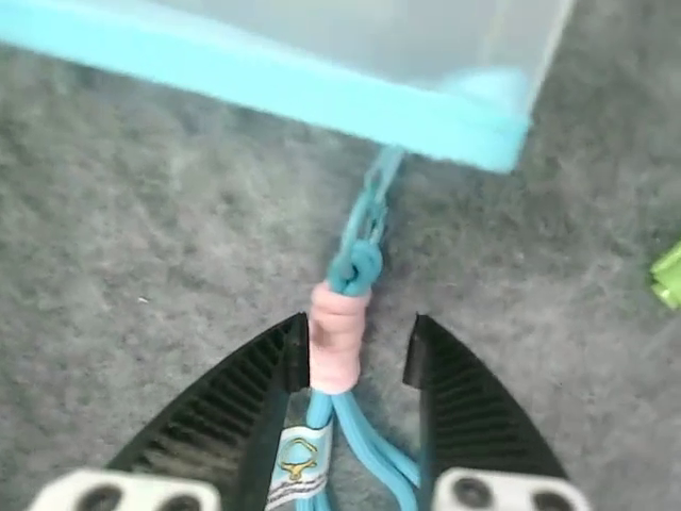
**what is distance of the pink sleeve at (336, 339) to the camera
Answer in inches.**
4.9 inches

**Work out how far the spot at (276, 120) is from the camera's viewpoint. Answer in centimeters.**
11.6 centimeters

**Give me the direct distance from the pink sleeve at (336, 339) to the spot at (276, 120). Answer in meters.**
0.056 meters

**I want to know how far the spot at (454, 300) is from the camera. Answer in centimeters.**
13.4 centimeters

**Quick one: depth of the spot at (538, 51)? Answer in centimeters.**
10.9 centimeters

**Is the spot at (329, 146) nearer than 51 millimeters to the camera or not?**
no

